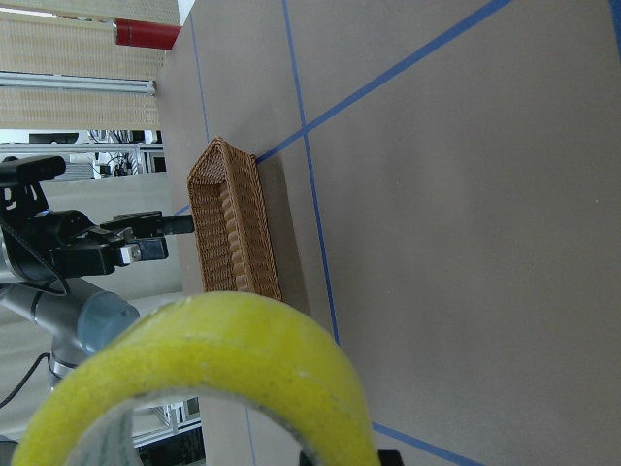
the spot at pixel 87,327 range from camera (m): 0.518
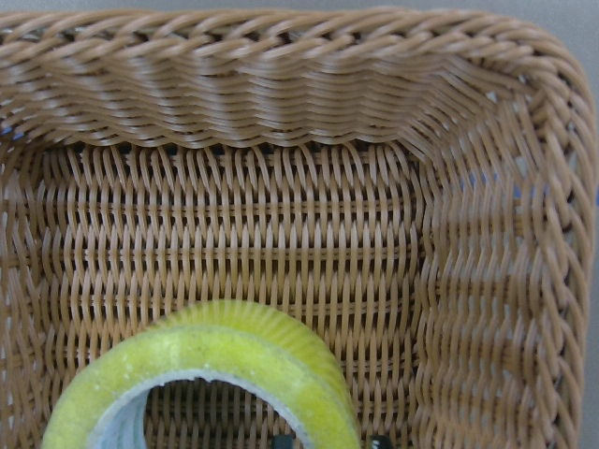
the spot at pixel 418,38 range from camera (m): 0.132
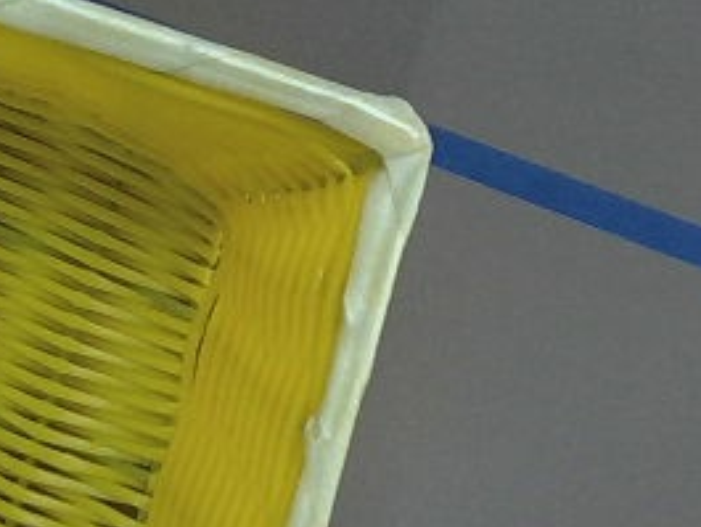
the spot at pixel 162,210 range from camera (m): 0.309
